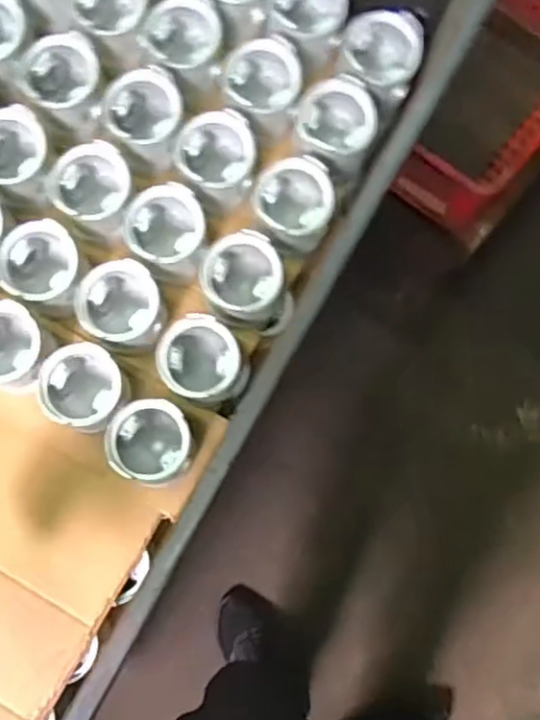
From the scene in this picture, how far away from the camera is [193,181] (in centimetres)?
72.4

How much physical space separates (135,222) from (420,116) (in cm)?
31.2

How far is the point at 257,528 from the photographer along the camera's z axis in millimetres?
1220

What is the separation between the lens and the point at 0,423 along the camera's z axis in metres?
0.766

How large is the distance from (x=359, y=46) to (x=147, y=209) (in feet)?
1.008

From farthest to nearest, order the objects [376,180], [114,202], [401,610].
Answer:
[401,610] → [114,202] → [376,180]

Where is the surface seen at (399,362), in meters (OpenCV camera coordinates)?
(0.258, 0.006, 1.352)

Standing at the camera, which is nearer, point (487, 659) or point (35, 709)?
point (35, 709)

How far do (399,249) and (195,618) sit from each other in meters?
0.798

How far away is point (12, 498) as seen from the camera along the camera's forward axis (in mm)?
755

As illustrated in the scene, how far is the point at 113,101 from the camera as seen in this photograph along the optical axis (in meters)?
0.770

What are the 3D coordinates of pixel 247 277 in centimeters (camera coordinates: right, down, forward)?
(-2.5, -9.1, 76.5)

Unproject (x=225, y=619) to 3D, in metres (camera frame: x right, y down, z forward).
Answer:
(-0.080, 0.466, 1.169)

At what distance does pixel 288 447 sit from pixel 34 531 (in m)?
0.574

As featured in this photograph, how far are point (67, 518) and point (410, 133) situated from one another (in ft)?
1.792

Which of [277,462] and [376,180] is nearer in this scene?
[376,180]

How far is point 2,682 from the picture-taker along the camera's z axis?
27.42 inches

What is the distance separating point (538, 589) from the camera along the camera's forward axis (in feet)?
4.047

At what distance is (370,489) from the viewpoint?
4.096 ft

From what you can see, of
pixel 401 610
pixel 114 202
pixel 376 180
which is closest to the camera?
pixel 376 180

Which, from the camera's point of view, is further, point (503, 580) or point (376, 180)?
point (503, 580)

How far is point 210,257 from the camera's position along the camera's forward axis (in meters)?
0.730

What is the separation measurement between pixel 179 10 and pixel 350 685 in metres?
1.069
